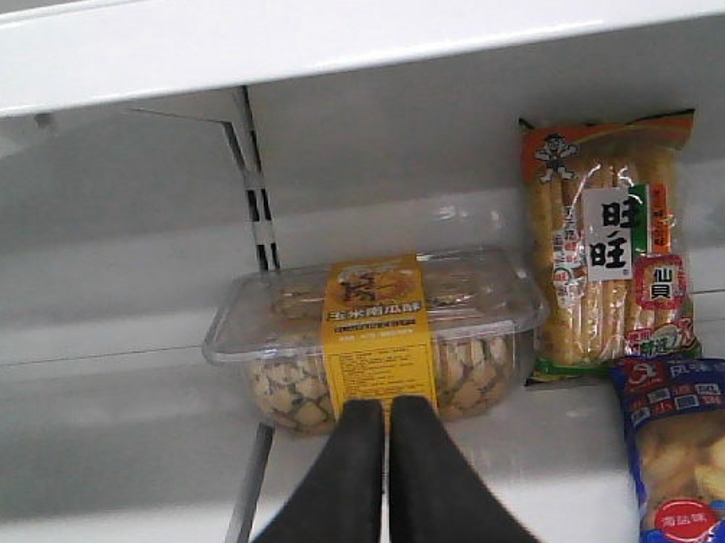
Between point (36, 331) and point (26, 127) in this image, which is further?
point (36, 331)

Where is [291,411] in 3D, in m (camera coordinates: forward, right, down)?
(0.530, -0.052, 0.104)

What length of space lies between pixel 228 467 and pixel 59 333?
25.0 cm

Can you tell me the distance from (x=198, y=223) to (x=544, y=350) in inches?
12.23

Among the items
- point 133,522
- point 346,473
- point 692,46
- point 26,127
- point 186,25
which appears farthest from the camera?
point 692,46

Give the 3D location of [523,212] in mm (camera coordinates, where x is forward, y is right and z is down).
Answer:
(595, 136, -50)

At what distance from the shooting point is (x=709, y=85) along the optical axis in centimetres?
54.8

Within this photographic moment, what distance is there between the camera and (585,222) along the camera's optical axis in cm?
54.0

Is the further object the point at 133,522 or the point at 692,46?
the point at 692,46

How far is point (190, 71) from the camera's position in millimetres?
218

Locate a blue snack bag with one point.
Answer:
[719,467]

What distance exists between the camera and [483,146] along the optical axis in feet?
1.892

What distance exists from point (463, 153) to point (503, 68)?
7.3 centimetres

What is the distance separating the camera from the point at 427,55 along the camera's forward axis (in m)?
0.211

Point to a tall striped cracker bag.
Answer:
(611,247)

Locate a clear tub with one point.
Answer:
[375, 329]

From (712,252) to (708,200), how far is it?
4.9 centimetres

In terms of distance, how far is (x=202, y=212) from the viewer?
0.616 meters

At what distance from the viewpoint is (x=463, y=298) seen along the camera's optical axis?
1.700 ft

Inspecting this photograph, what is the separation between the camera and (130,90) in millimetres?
219
